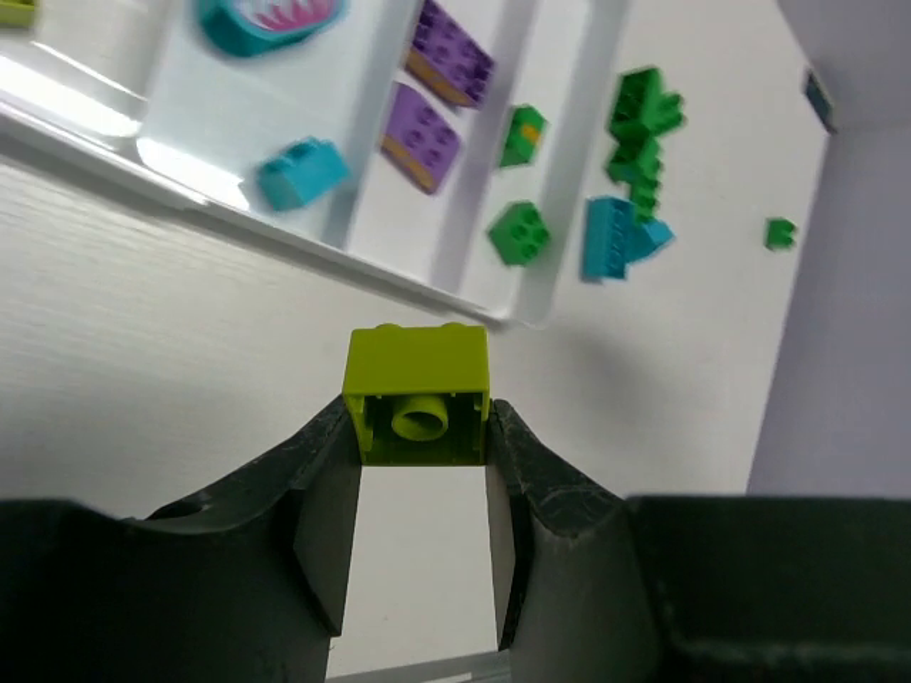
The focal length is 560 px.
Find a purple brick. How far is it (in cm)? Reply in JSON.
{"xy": [422, 145], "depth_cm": 31.6}
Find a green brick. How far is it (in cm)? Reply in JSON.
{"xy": [416, 392], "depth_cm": 12.7}
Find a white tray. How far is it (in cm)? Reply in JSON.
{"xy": [168, 117], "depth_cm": 25.0}
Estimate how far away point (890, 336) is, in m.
0.701
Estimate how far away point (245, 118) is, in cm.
27.1
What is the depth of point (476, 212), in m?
0.342
